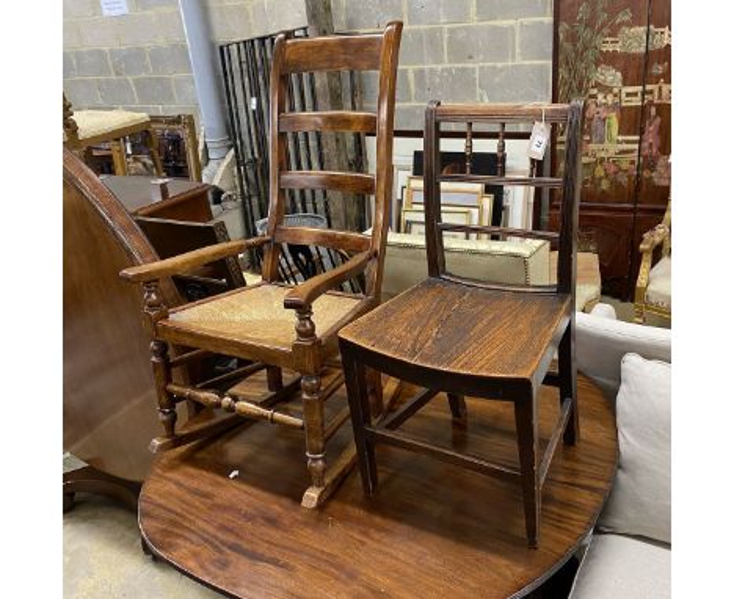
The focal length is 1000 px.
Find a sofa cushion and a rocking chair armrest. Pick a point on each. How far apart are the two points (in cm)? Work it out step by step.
Sofa cushion: pixel (642, 452), depth ≈ 247.9 cm
Rocking chair armrest: pixel (190, 261), depth ≈ 274.5 cm
Difference across the image ≈ 126.9 cm
Depth difference = 274.5 - 247.9 = 26.6 cm
Straight-line distance = √(difference across the image² + depth difference²) = √(126.9² + 26.6²) = 129.7 cm
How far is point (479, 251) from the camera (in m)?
3.155
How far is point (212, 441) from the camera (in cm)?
284.6
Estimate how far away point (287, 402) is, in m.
2.963
